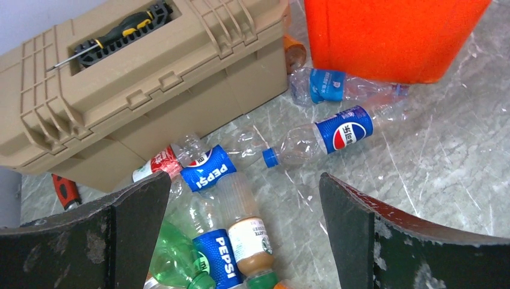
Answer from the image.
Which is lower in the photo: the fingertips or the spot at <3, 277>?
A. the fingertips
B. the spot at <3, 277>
B. the spot at <3, 277>
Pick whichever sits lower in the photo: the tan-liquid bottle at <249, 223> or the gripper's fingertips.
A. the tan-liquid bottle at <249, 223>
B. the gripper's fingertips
A. the tan-liquid bottle at <249, 223>
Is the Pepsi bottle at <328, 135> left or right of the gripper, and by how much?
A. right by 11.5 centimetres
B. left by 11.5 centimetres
A. right by 11.5 centimetres
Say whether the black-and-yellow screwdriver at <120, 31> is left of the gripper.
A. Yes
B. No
A. Yes
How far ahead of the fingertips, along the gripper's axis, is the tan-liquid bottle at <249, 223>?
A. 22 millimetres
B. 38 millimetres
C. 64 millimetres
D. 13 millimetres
C. 64 millimetres
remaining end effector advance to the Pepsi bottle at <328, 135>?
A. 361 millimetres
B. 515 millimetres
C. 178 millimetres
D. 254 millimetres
C. 178 millimetres
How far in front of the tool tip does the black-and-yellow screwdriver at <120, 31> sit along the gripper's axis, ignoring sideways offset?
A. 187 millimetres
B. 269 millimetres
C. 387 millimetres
B. 269 millimetres
